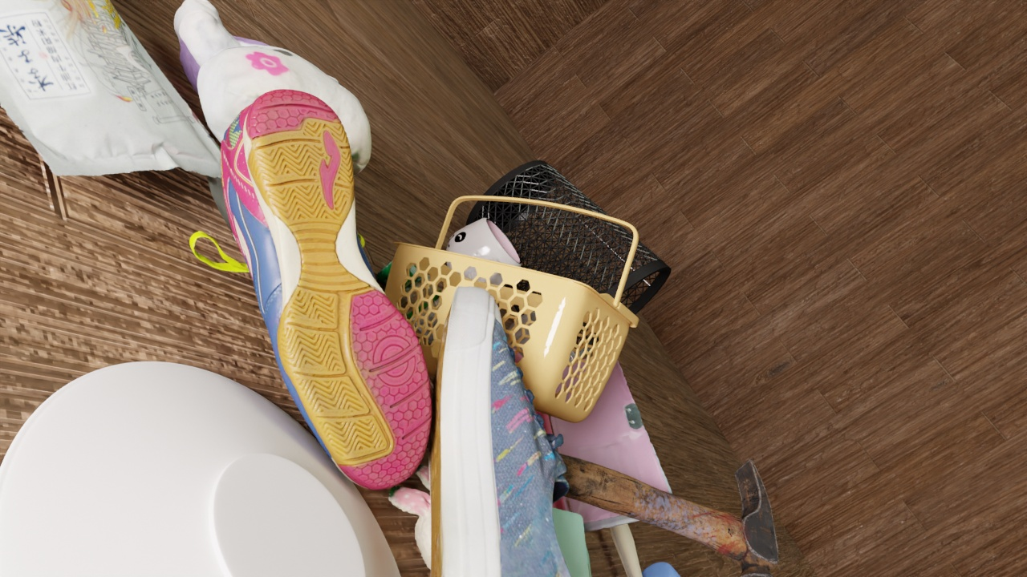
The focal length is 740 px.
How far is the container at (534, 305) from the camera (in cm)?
59.9
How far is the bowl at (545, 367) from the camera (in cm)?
85.2
